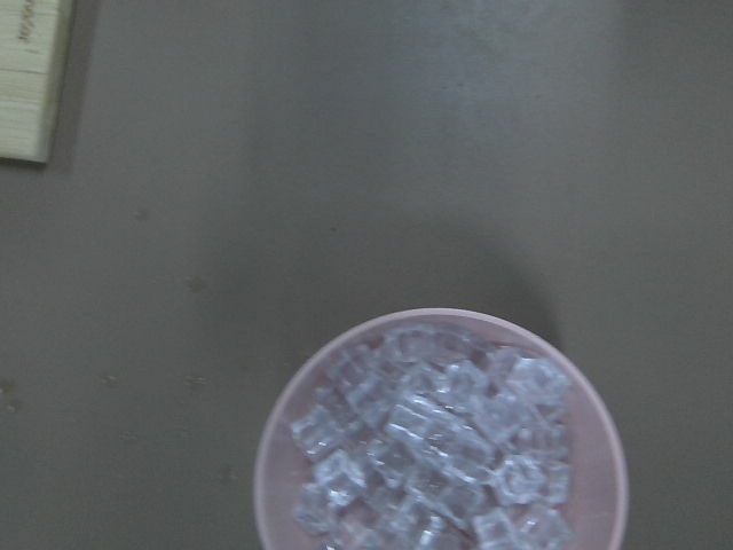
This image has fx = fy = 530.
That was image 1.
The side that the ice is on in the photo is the right.
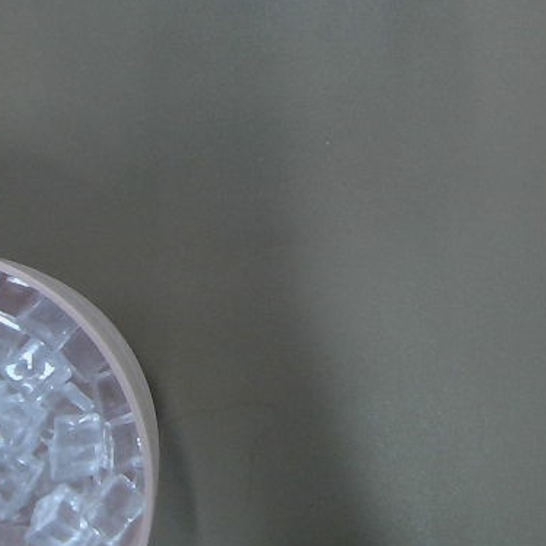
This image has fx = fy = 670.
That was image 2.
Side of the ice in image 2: left.
